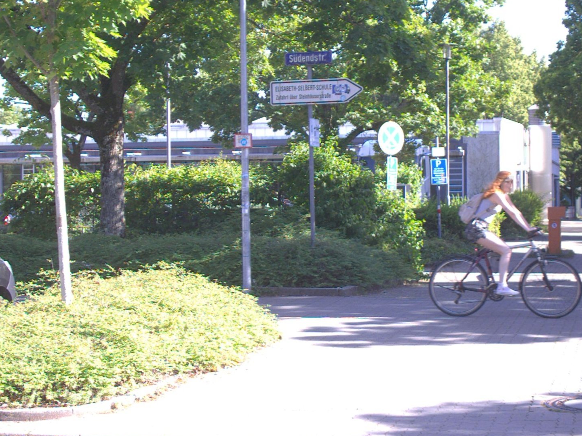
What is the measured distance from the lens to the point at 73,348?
36.7 ft

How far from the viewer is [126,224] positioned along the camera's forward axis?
22.0 meters

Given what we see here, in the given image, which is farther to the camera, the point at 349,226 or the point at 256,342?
the point at 349,226

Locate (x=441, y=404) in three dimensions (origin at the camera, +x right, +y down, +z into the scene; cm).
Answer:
(117, 145, 1087)

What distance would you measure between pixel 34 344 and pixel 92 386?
0.63m

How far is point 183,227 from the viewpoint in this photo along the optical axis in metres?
23.2

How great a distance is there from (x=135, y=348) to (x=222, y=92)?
25941 millimetres

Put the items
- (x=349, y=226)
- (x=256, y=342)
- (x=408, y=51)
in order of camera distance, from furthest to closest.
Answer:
1. (x=349, y=226)
2. (x=408, y=51)
3. (x=256, y=342)

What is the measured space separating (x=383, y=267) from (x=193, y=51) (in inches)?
168

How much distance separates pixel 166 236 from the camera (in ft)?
71.1

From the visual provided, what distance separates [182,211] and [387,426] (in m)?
13.5

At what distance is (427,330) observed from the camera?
15294 millimetres

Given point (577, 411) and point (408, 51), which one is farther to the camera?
point (408, 51)

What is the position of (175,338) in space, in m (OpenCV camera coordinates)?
(-1.02, 1.05, 12.14)

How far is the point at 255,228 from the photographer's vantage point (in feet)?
62.3

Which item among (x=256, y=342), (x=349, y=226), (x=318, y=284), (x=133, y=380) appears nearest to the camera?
(x=133, y=380)

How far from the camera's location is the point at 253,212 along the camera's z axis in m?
23.0

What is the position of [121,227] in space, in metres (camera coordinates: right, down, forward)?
(-2.72, 0.15, 22.05)

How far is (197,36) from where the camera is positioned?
21648 millimetres

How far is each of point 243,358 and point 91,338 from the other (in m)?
1.80

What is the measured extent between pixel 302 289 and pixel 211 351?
6.89 m

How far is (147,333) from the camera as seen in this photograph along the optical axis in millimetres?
11421
